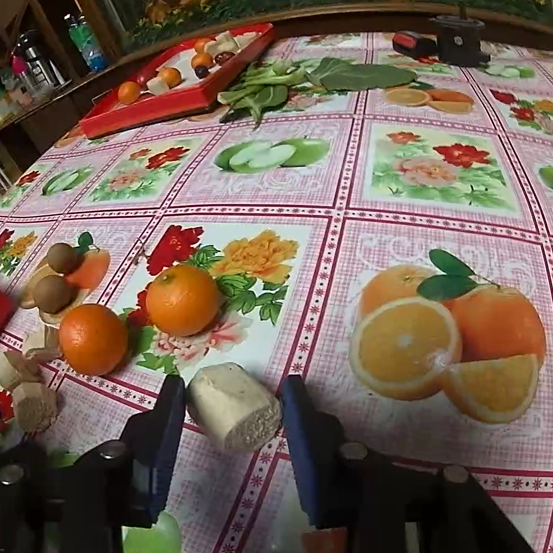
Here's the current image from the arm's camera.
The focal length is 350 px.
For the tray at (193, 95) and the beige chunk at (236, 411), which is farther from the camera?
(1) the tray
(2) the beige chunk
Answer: (1) the tray
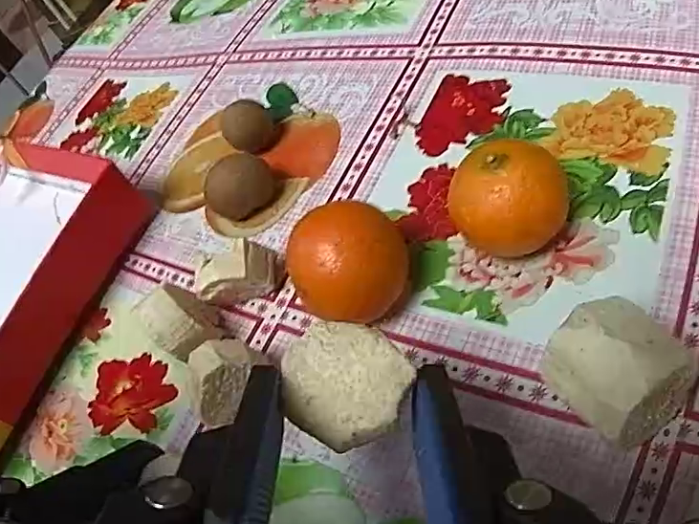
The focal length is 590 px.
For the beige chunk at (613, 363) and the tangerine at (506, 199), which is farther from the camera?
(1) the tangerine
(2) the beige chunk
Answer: (1) the tangerine
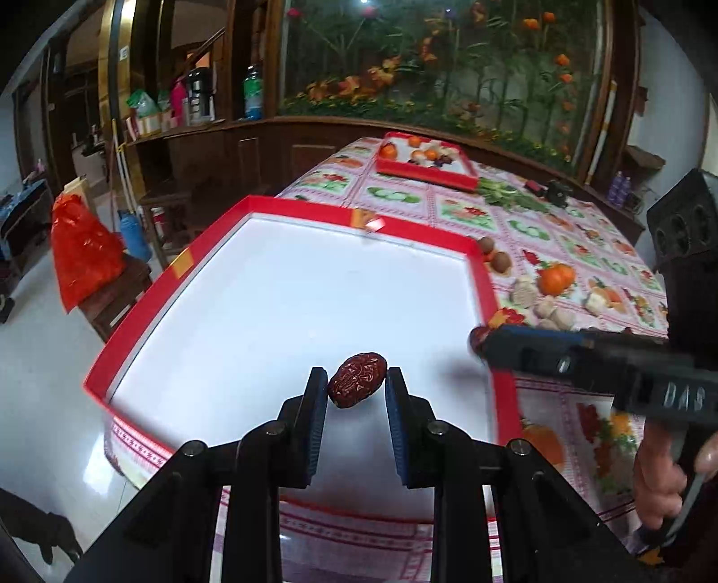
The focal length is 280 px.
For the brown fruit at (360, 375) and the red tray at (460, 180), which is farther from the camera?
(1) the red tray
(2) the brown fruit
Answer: (1) the red tray
